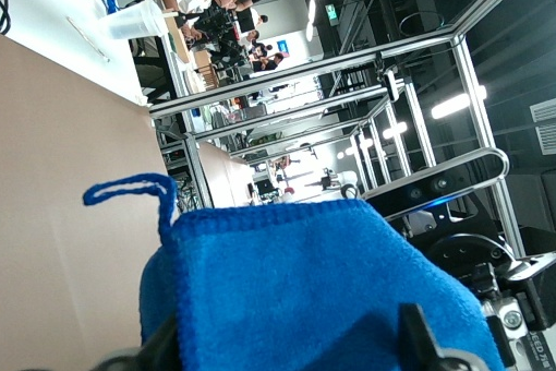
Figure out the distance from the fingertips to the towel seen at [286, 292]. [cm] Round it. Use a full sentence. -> The towel seen at [286, 292] lies roughly 2 centimeters from the fingertips.
